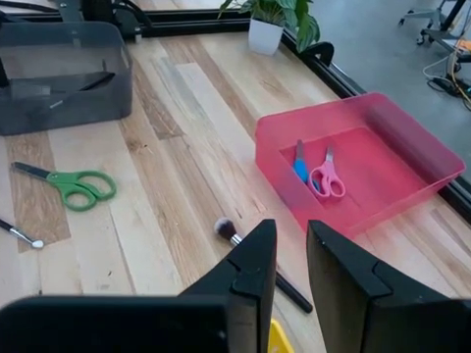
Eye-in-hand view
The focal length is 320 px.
The left/right gap between the gripper fingers and the green scissors measures 241 mm left.
The move that takes the tool tip to the thin brush seen at column 36, row 244, in its own frame, is 242 mm left, 122 mm down and 183 mm forward.
The gripper's remaining advance to be level with the green scissors is 252 mm.
